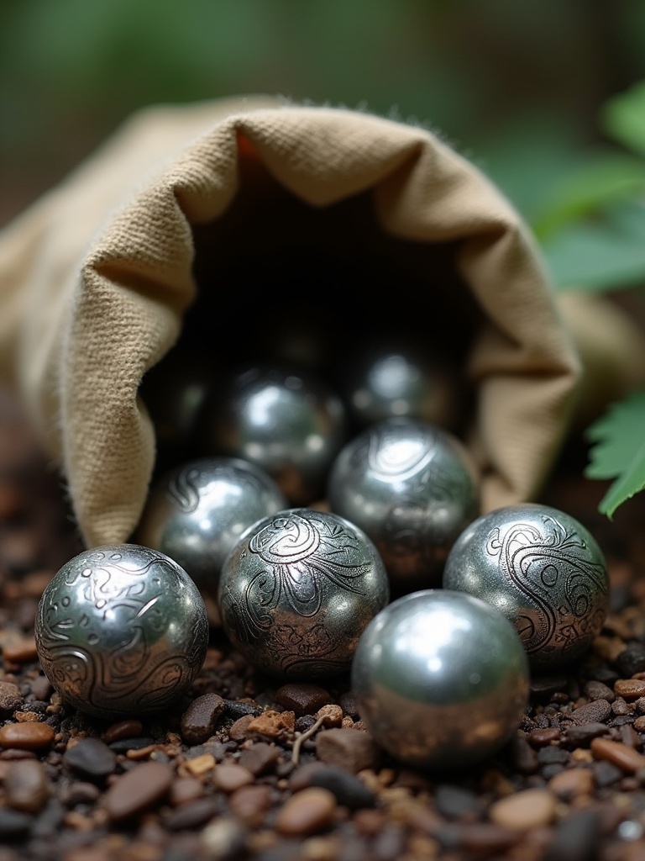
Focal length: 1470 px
How wide does the dark stone at [91, 758] measure, in inches? Tell me briefly.
0.4 inches or so.
Check whether the width of the polished metal ball at [121, 631] is under 2 inches. Reply YES or NO.
YES.
What distance separates the dark stone at [91, 758] from the camera, in inches? Answer in a sentence.
It's roughly 11.2 inches from the lens.
Distance of the polished metal ball at [121, 631] from the lens, in inches? Answer in a sentence.
Its depth is about 11.5 inches.
How long is the brown pebble at [138, 790], as best you can tell, in inches? Tell me briefly.
close to 0.6 inches
